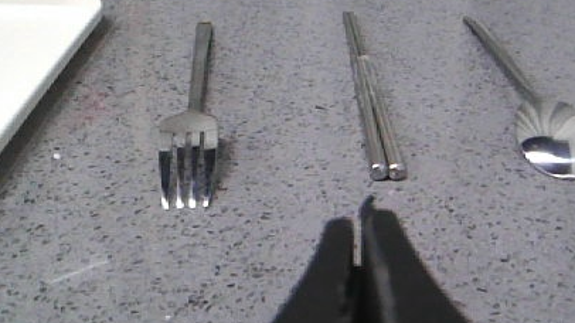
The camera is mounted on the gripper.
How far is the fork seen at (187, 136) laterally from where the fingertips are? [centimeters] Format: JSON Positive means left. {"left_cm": 7.1}
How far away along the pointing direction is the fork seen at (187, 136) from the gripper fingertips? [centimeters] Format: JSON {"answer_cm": 16.4}
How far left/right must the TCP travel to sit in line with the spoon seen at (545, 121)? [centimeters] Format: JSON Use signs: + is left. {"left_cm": -8.5}
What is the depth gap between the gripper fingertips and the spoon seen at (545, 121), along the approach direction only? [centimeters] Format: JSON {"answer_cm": 19.4}
